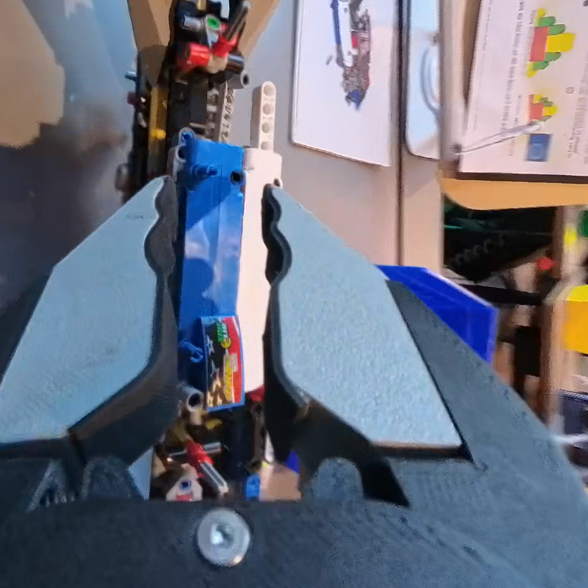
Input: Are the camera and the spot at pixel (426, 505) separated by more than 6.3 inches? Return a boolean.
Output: false
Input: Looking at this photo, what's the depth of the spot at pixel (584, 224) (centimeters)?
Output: 188.7
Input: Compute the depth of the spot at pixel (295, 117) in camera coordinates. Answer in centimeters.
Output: 38.3
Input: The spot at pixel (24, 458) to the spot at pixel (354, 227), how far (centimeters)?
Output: 47.0
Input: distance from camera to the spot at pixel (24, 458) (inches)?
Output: 2.4
